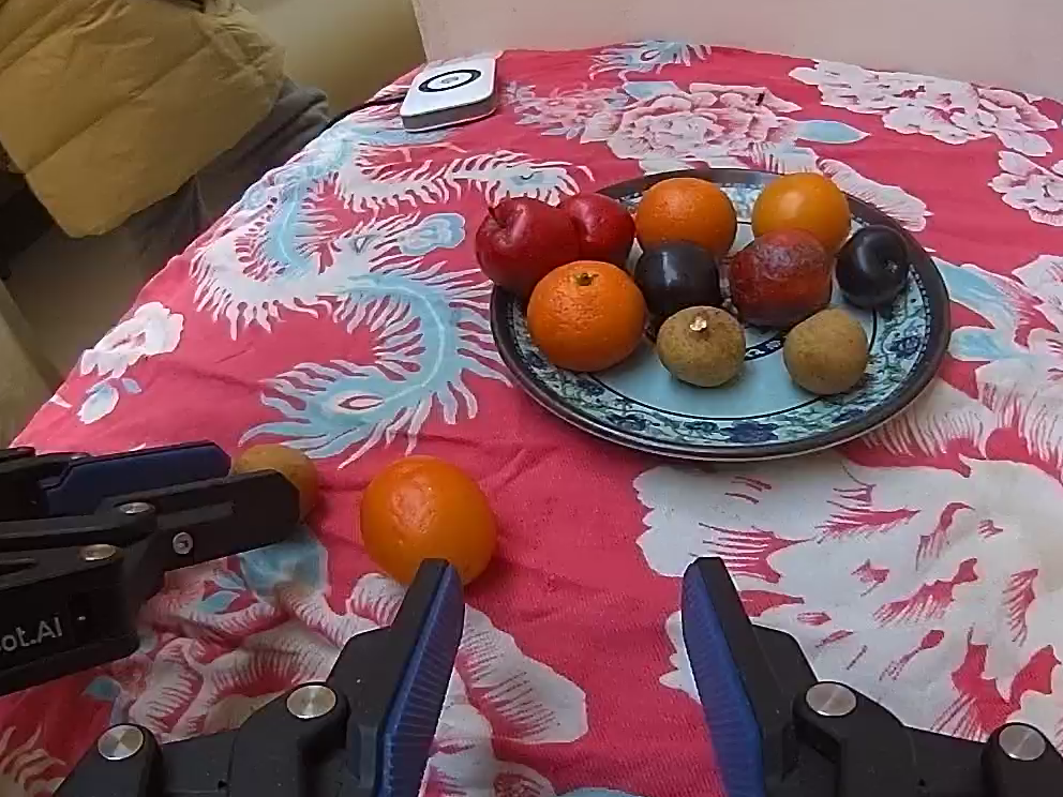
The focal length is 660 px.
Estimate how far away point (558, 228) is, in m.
0.198
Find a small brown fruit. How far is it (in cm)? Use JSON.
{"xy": [827, 346], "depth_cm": 16.5}
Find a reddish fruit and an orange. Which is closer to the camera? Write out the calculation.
Reddish fruit: pixel (523, 239), depth ≈ 19.5 cm
Orange: pixel (422, 510), depth ≈ 14.4 cm
Comparison: 14.4 < 19.5
Answer: orange
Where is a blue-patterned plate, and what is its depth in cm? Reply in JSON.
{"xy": [755, 418], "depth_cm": 17.7}
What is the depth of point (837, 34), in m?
0.370
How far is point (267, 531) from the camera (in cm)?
14.6
